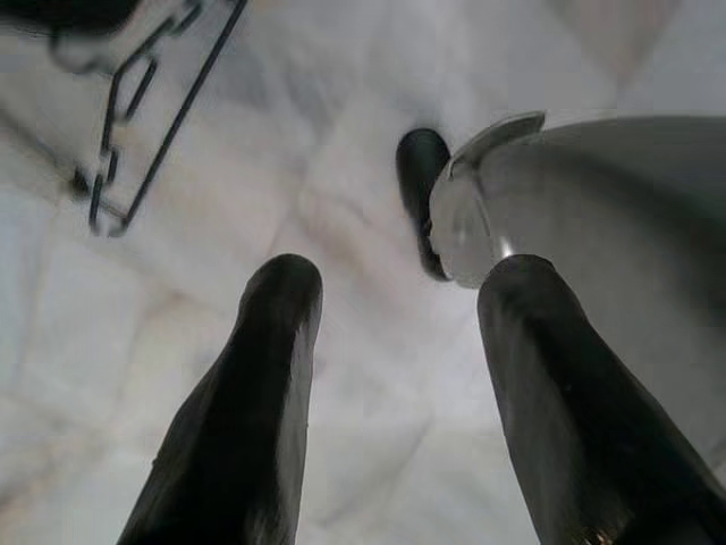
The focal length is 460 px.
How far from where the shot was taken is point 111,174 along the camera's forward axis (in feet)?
1.849

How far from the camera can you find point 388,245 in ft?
1.947

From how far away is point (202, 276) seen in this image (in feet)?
1.981

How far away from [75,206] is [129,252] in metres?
0.086

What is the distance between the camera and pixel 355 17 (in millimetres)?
529

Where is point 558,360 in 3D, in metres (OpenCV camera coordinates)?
(0.028, 0.013, 0.068)

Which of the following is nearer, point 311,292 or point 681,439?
point 681,439

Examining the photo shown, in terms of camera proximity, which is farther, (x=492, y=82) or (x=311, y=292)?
(x=492, y=82)

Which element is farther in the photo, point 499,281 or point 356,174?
point 356,174

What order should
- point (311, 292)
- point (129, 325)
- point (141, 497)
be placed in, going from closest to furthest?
point (141, 497) → point (311, 292) → point (129, 325)

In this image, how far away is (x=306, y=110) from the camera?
55.4cm

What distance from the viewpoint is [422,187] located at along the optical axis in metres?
0.561

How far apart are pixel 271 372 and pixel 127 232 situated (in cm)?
60.1

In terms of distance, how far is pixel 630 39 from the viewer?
1.745 ft

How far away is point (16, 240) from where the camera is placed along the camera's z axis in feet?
1.930

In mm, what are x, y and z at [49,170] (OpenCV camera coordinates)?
(-373, -124, 532)

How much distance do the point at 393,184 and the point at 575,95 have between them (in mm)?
242

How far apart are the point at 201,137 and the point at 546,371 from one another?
1.872 ft

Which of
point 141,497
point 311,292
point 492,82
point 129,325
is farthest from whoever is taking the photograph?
point 129,325

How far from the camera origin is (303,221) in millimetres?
588

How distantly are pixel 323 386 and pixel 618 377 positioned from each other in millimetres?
599

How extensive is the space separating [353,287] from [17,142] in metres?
0.412

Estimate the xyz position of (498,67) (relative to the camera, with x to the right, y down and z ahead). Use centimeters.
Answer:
(15.7, -24.7, 54.0)
